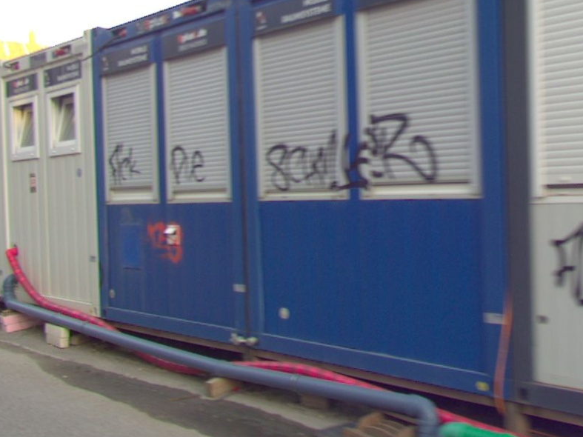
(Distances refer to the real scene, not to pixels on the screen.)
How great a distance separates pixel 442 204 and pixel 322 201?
104 cm

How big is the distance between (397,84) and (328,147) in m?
0.72

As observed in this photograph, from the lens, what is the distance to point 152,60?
6.76m

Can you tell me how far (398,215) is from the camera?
4.60m

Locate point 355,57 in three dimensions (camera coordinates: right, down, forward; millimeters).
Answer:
(429, -1022, 4801)

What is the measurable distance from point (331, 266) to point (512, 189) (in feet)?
5.20

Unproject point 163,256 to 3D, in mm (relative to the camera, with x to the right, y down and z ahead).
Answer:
(-1072, 319, 6723)

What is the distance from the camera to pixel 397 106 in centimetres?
457

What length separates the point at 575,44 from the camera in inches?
141

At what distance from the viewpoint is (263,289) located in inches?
223

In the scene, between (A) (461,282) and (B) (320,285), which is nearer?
(A) (461,282)

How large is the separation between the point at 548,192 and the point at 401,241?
1.11 m

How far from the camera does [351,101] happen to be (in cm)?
488

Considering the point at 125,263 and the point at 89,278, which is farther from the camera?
the point at 89,278

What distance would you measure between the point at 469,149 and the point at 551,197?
60cm

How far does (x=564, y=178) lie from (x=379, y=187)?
54.4 inches

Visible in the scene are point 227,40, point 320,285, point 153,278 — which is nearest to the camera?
point 320,285

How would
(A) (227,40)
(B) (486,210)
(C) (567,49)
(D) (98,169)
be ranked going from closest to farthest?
1. (C) (567,49)
2. (B) (486,210)
3. (A) (227,40)
4. (D) (98,169)

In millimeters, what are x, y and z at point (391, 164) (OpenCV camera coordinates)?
(633, -333, 4616)

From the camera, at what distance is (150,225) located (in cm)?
693

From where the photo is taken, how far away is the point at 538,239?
12.4 ft

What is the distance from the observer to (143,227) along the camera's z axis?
699 cm

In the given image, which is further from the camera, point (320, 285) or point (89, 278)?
point (89, 278)
